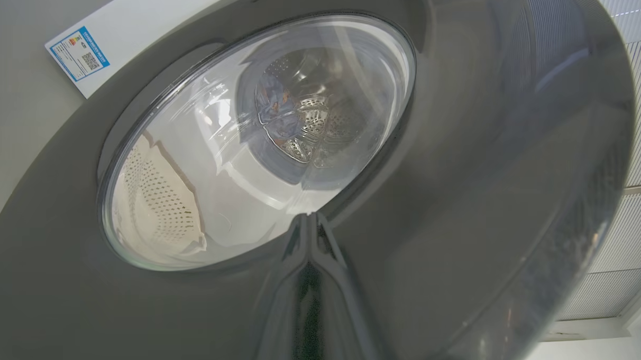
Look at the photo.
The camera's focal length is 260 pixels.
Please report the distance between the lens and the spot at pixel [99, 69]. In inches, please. Close to 17.5 in.
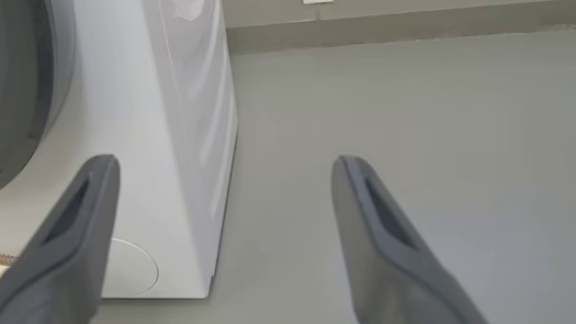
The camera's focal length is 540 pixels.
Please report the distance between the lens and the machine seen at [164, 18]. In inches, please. Close to 19.6 in.
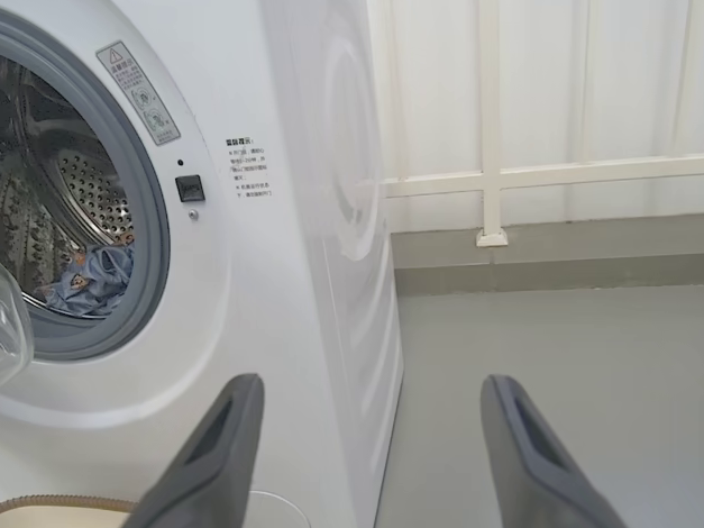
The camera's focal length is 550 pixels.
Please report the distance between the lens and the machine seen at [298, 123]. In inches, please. Close to 17.1 in.
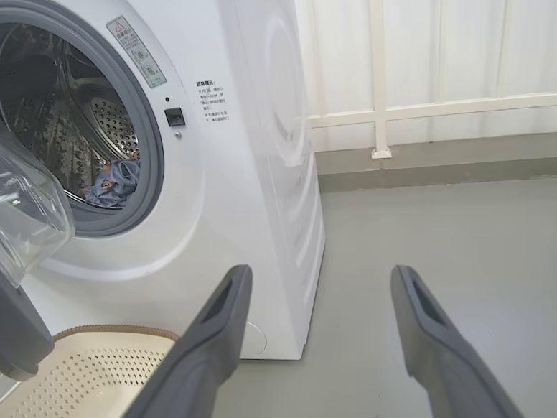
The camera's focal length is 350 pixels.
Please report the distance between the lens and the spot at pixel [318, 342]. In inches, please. Close to 25.7 in.
